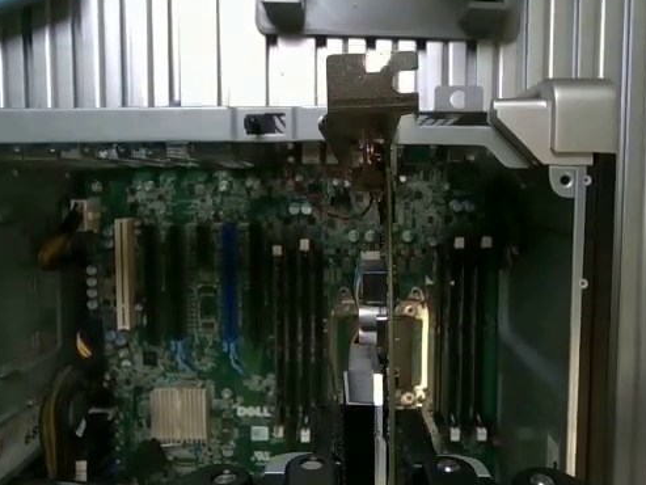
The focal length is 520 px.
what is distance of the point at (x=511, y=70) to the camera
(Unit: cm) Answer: 40.5
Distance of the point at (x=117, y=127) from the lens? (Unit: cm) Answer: 24.7
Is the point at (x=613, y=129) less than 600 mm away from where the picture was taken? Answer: yep
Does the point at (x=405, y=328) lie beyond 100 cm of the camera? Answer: nope
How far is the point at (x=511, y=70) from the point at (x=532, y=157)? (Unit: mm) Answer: 188
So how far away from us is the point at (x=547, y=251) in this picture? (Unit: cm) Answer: 29.5
